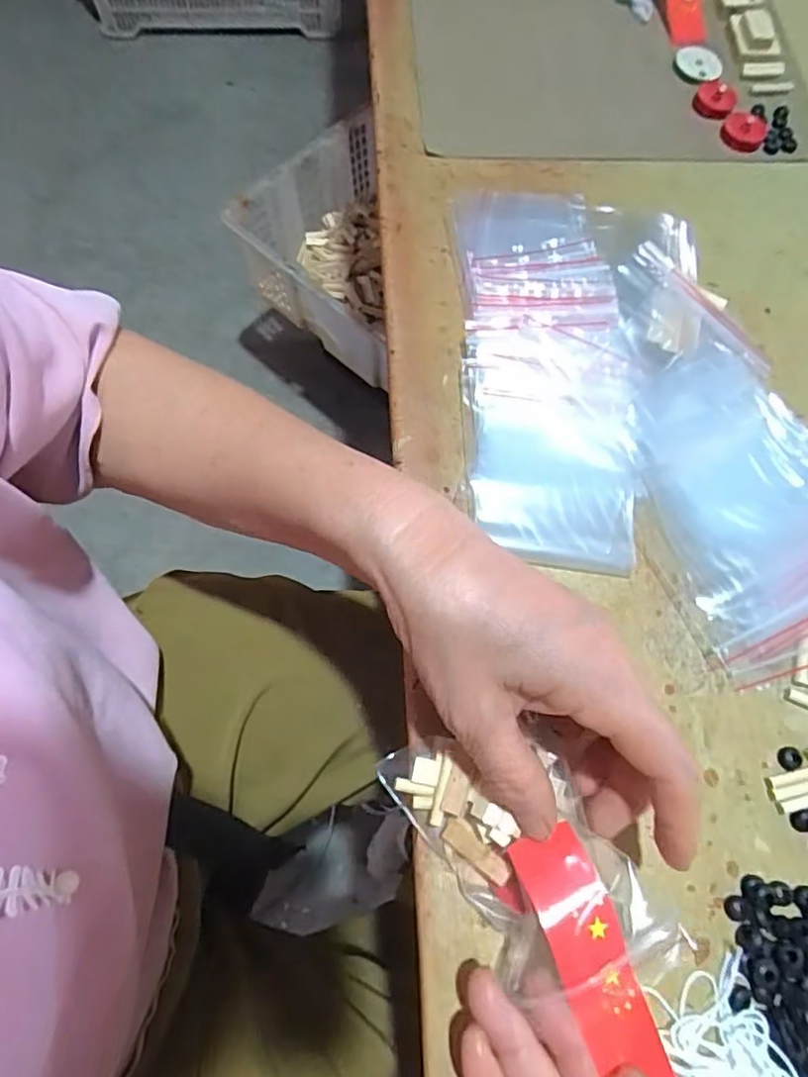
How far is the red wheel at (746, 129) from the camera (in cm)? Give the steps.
Edge pixels: (720, 132), (767, 132)
True size: about 3.3 cm
Apparent size = 767 - 720 = 47 px
Focal length: about 590 px
Distance from the camera = focal length * true size / apparent size = 590 * 3.3 / 47 = 41.4 cm
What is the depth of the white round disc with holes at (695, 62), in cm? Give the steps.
Edge pixels: (673, 64), (722, 64)
True size: about 3.6 cm
Apparent size = 722 - 673 = 49 px
Distance from the camera = focal length * true size / apparent size = 590 * 3.6 / 49 = 43.3 cm
